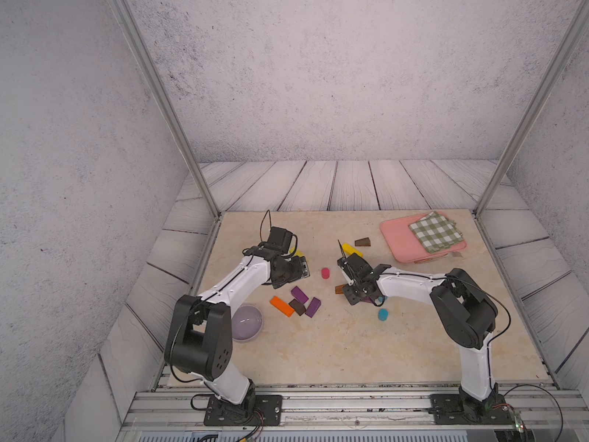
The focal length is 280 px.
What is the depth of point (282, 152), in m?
1.057
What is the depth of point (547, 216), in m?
0.884
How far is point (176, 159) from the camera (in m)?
0.990
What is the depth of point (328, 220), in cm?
122.5
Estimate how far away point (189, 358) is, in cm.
46.3
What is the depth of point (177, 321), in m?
0.465
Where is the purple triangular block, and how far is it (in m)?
(298, 294), 0.973 m
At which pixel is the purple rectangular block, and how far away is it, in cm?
(314, 306), 93.6 cm
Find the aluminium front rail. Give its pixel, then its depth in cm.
(545, 411), 75.5 cm
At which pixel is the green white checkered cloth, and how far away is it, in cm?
(436, 232), 113.9 cm
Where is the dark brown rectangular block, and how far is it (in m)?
(298, 308), 0.932 m
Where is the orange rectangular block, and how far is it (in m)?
(276, 301), 0.960 m
